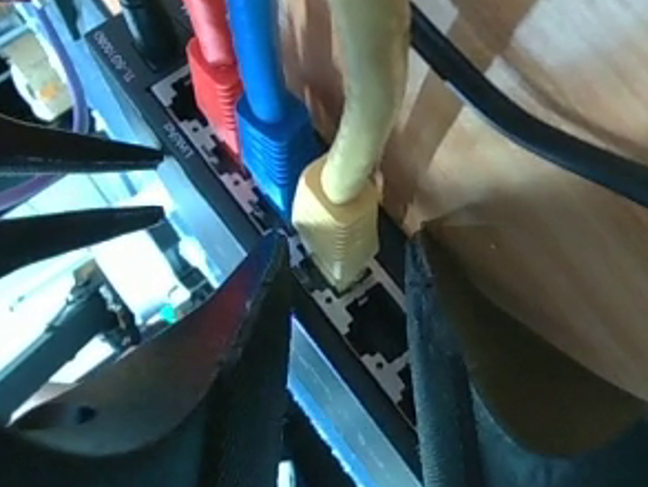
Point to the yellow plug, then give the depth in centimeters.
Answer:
[335, 215], 12.7 centimeters

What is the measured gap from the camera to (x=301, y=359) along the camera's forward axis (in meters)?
0.178

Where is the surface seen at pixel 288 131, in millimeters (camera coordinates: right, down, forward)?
(-5, -17, 130)

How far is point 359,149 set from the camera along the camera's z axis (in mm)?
108

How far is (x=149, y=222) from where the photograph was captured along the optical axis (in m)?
0.179

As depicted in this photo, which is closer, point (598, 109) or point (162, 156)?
point (598, 109)

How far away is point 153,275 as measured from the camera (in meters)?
1.078

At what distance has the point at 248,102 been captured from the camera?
0.430ft

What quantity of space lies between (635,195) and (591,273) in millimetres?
28

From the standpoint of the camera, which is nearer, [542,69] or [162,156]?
[542,69]

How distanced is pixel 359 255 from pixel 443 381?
0.054m

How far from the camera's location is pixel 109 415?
75 mm

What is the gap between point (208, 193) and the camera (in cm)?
16.3

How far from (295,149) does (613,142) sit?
6.6 centimetres

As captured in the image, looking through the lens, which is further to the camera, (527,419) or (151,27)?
(151,27)

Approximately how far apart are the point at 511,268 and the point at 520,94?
0.041m

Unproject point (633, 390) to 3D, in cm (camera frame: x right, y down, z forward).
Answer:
(4.0, 1.9, 11.2)

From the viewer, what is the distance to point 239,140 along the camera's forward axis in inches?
5.76
